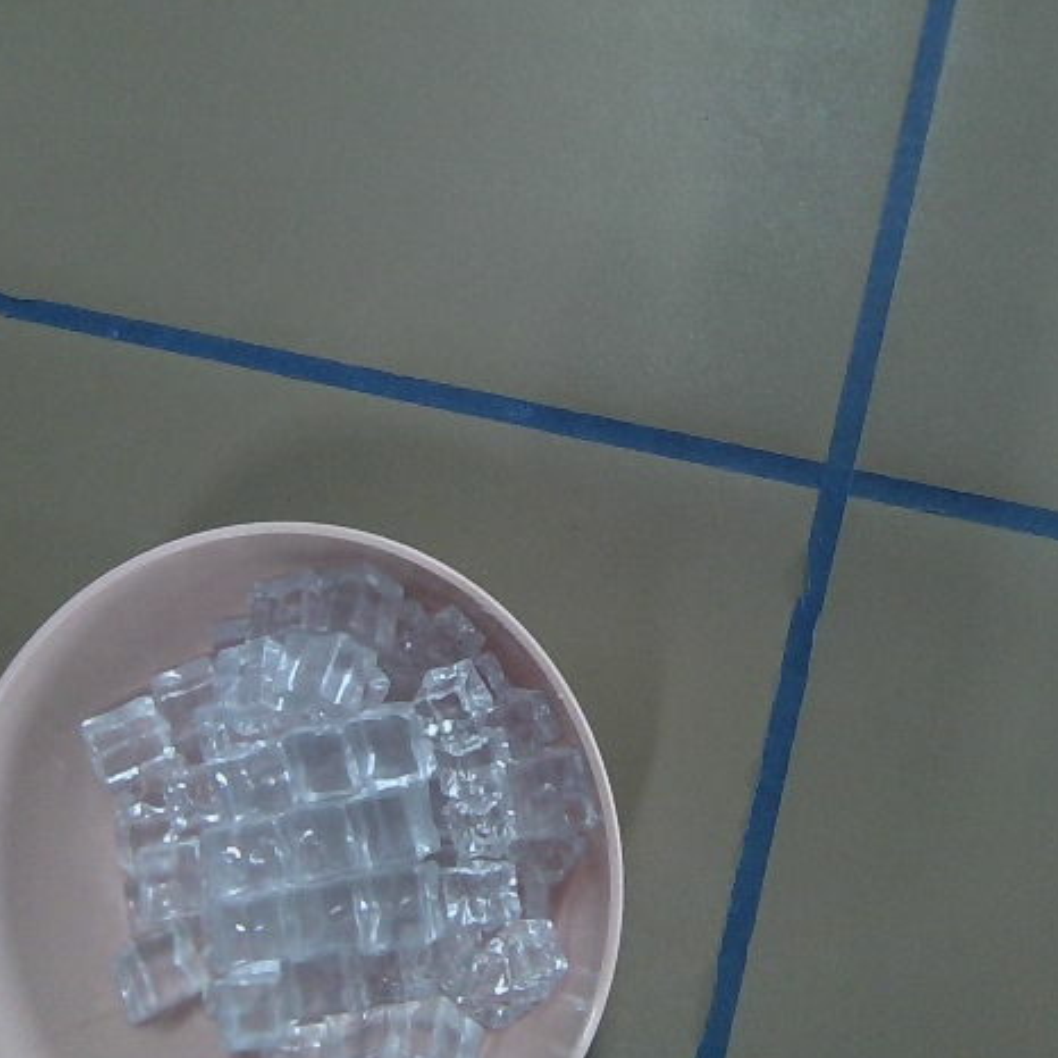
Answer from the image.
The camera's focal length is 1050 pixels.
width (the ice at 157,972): 29mm
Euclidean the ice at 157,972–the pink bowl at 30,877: 51mm
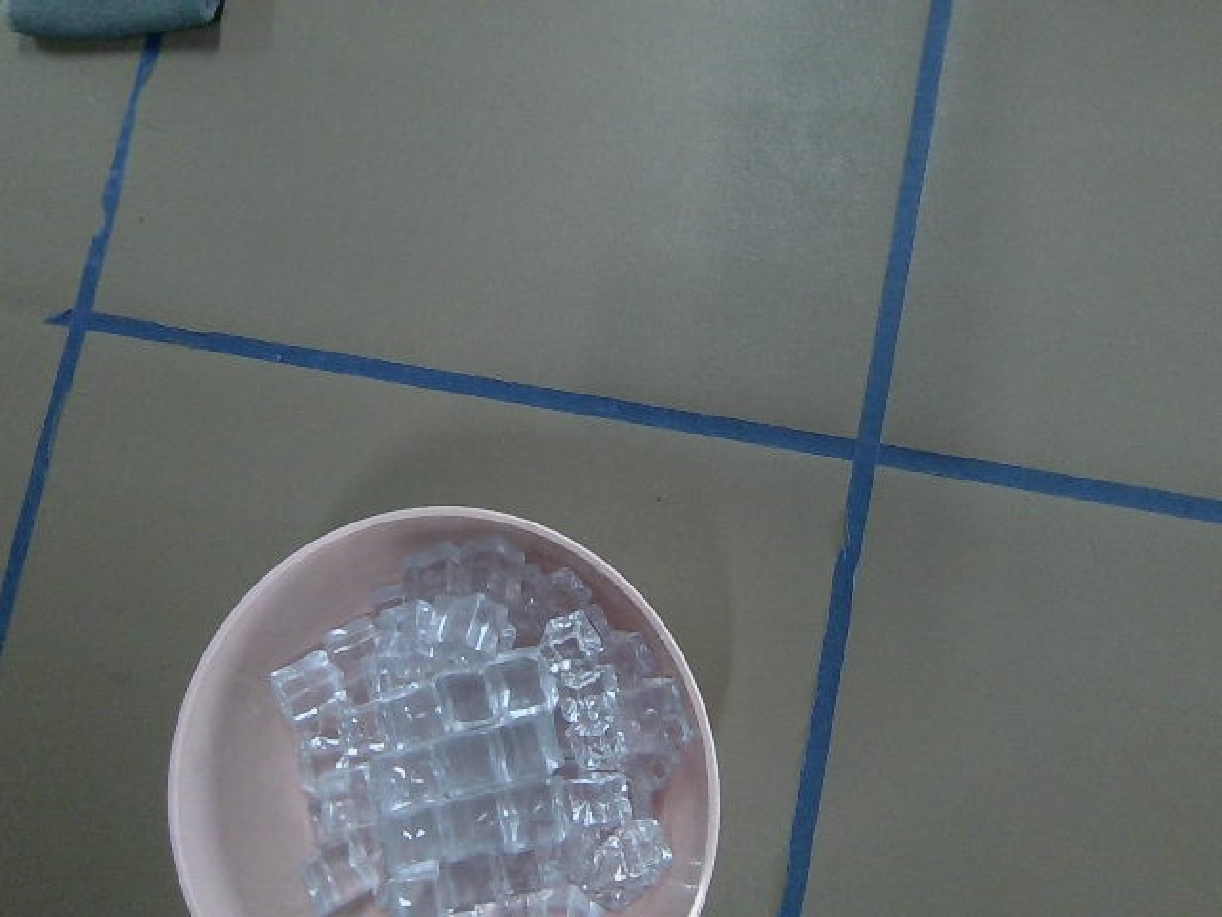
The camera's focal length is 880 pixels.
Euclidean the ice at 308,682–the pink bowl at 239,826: 59mm
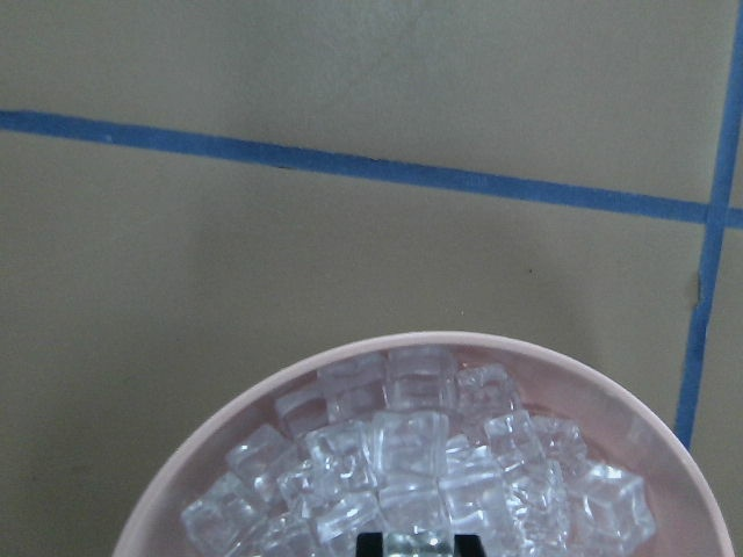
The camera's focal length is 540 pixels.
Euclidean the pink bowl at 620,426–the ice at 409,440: 72mm
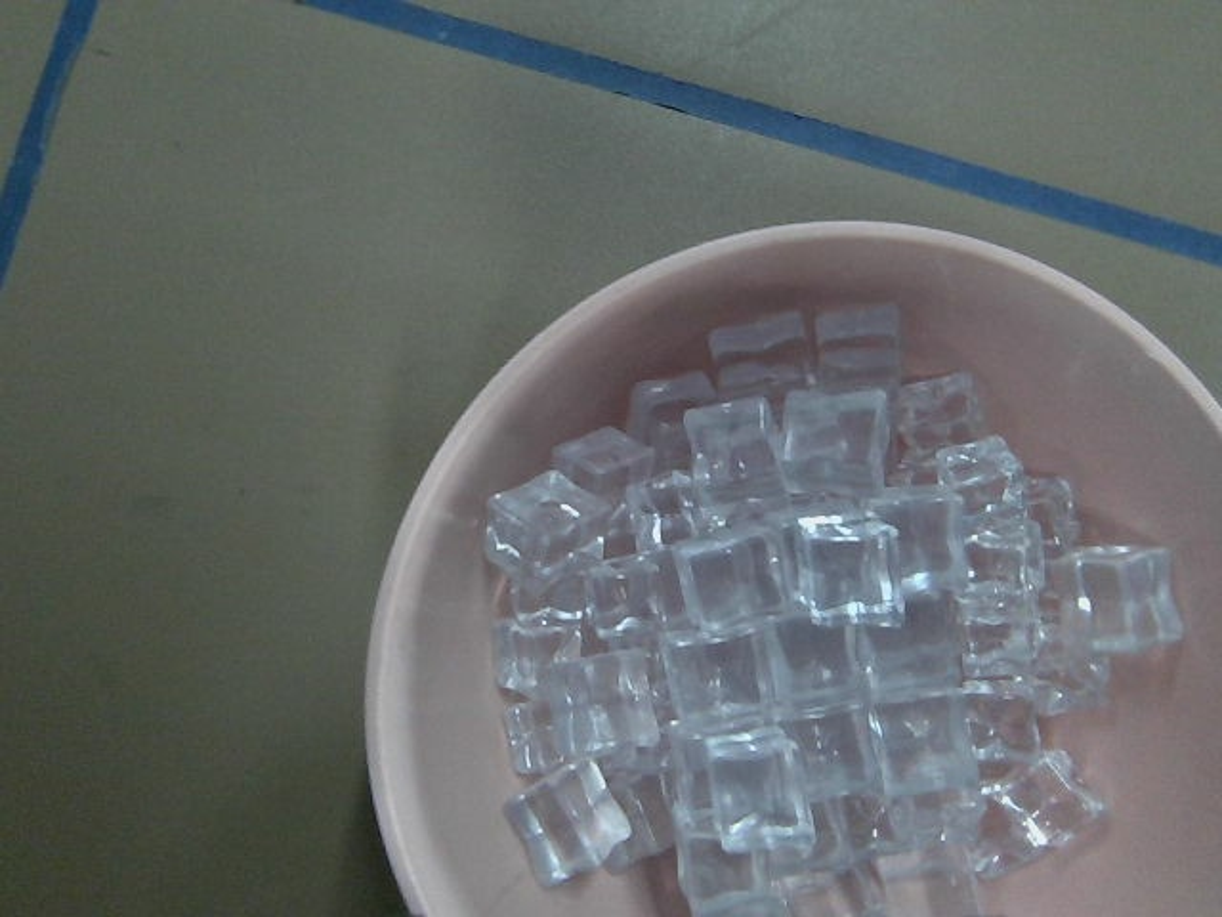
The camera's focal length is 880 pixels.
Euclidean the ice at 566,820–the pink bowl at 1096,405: 168mm
